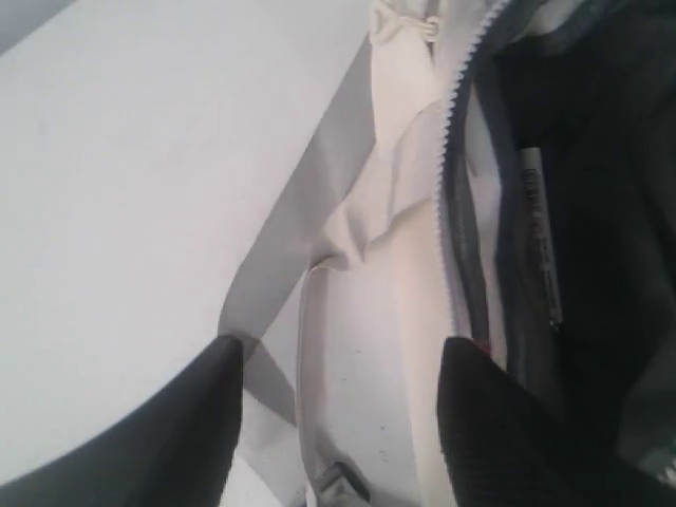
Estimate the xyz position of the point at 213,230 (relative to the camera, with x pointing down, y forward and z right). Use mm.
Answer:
(0, 357, -84)

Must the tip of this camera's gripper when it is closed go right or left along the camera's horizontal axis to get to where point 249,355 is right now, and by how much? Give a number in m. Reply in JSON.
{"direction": "left", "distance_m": 0.058}

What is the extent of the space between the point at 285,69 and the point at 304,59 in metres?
0.015

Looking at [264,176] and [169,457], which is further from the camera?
[264,176]

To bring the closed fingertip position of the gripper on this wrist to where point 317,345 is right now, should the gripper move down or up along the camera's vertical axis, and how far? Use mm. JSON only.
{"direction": "down", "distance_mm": 42}

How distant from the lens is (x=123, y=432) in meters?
0.076

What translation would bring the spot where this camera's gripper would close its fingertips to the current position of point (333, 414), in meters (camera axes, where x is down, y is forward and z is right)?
(0.083, 0.207, -0.003)

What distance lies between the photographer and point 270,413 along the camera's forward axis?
332 mm

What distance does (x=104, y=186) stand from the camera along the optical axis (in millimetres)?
375

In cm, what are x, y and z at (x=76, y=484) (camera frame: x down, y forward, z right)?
(3.0, 6.2, -3.1)

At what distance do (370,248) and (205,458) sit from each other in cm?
24.9

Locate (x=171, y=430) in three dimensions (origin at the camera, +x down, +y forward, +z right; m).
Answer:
(0.029, 0.076, -0.024)

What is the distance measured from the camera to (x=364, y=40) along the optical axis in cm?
36.1

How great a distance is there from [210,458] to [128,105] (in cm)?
34.4

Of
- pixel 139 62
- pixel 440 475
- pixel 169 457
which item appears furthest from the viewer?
pixel 139 62

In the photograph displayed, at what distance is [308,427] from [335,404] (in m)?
0.022

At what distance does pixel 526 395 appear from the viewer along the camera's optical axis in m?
0.090

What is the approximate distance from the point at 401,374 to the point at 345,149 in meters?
0.148

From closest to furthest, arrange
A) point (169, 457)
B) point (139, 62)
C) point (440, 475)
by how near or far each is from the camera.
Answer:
point (169, 457), point (440, 475), point (139, 62)

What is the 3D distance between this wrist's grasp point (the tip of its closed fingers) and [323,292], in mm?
215

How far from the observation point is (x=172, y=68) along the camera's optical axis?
0.382 m

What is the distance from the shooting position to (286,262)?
341 millimetres

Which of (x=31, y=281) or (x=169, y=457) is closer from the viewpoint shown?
(x=169, y=457)

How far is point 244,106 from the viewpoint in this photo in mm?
370

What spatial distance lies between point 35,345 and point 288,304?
183 mm

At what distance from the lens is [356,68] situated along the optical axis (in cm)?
35.9
